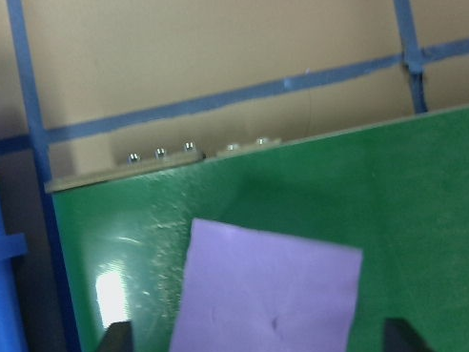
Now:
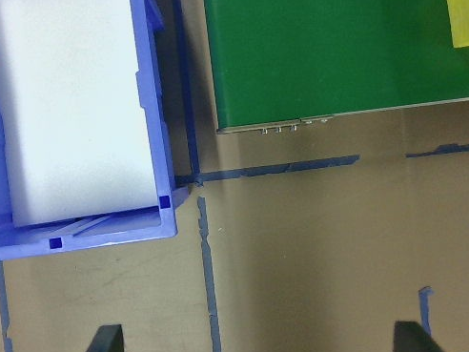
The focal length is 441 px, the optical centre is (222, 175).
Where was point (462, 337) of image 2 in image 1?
out of view
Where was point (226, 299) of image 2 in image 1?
out of view
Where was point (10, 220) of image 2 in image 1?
out of view
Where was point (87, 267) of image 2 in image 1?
out of view
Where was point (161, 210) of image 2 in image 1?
out of view
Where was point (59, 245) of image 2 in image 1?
out of view
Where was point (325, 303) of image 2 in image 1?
out of view
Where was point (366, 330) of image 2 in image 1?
out of view
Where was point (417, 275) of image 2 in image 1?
out of view
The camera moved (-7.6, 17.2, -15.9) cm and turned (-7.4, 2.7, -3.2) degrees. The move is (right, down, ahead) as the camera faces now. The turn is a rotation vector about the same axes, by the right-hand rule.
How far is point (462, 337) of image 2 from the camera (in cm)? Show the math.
In image 1: out of view, so can't triangulate
Depth: about 49.5 cm
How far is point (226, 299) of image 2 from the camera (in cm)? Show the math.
In image 1: out of view, so can't triangulate
Depth: about 50.3 cm
